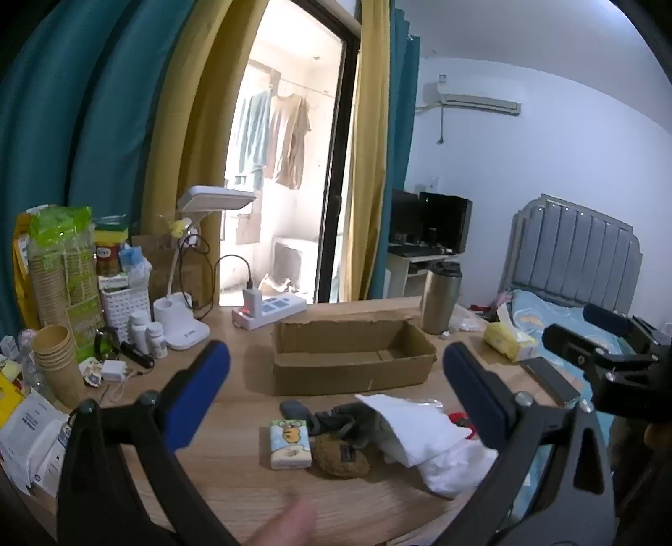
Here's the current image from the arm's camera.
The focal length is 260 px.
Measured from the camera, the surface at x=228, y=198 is 36 centimeters away.
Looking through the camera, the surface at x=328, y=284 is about 158 centimeters away.
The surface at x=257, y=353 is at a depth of 45 centimeters.
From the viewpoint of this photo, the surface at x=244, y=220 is 248 centimeters away.
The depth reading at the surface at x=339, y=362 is 45 centimeters.
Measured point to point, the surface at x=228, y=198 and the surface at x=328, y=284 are 125 centimeters apart.
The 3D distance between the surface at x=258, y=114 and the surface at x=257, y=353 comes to 164 centimeters.
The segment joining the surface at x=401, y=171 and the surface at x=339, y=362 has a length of 166 centimeters.
